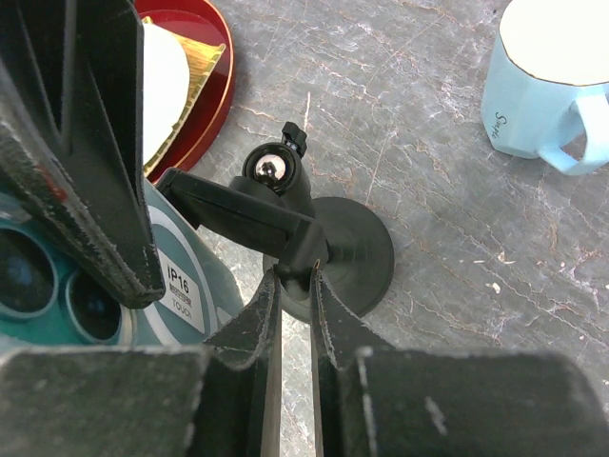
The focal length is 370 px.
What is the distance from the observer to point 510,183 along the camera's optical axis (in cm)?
30.7

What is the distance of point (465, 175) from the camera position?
0.319m

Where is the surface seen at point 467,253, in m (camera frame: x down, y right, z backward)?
(0.020, 0.133, -0.299)

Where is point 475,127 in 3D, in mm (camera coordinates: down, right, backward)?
(-91, 154, -330)

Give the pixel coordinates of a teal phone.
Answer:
[181,278]

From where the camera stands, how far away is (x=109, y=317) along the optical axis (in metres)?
0.077

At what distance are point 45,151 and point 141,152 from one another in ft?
0.113

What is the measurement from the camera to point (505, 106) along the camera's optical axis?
0.253 metres

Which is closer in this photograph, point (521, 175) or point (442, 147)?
point (521, 175)

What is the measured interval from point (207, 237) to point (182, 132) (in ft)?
0.397

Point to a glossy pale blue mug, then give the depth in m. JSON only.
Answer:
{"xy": [538, 81], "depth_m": 0.215}

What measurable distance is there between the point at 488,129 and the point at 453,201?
0.063m

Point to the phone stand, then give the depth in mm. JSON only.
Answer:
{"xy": [354, 249], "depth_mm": 310}

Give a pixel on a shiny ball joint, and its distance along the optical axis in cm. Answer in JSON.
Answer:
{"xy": [270, 168], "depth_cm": 17.4}

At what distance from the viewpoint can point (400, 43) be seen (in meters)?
0.378

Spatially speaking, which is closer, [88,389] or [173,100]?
[88,389]

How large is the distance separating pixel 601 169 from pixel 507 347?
0.529 feet

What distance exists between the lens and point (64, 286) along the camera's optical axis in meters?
0.067

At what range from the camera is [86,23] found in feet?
0.306

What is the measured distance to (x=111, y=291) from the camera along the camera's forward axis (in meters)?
0.076

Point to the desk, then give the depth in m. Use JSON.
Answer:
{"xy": [458, 239], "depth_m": 0.304}

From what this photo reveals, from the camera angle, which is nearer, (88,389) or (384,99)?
(88,389)
